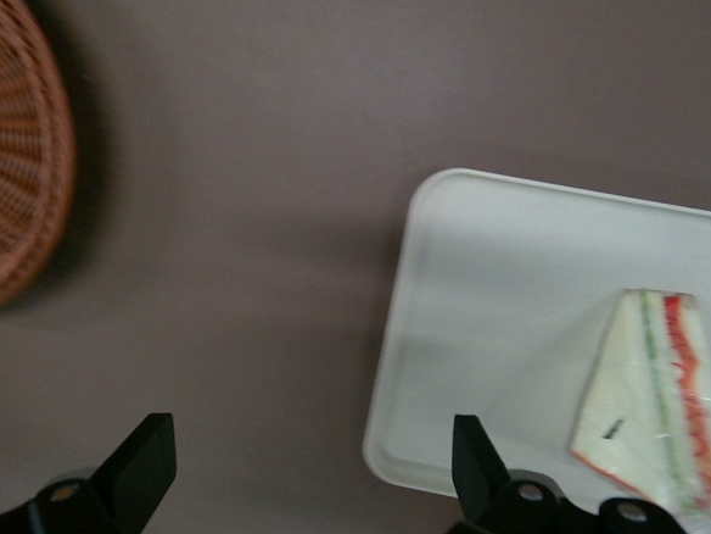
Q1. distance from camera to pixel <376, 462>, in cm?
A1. 40.1 centimetres

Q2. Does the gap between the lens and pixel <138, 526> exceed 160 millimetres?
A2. No

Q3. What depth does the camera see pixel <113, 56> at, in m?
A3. 0.346 metres

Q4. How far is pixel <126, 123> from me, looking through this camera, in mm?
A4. 357 millimetres

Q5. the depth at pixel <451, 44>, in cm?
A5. 32.2 centimetres

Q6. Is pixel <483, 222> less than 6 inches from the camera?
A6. No

